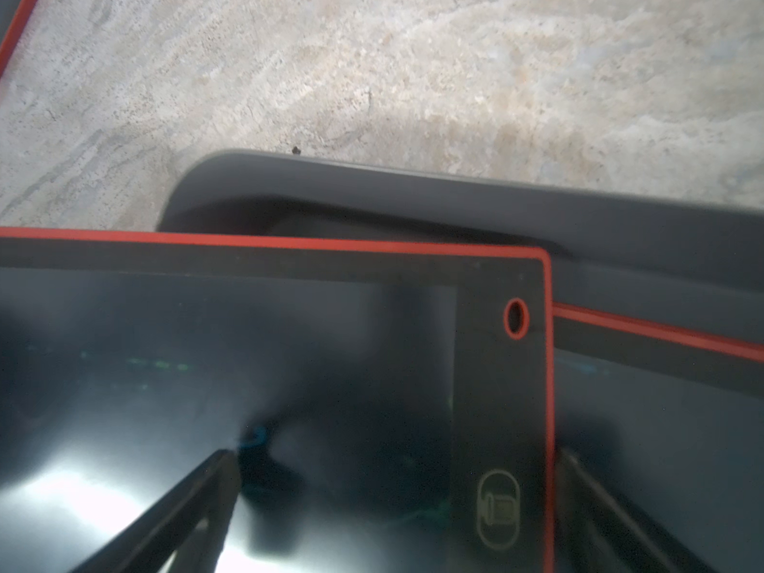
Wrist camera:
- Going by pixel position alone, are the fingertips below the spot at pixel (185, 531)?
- no
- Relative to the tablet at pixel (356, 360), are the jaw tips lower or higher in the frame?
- lower
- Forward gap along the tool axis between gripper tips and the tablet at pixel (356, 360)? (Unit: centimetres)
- 1.6 cm
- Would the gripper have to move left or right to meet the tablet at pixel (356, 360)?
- left
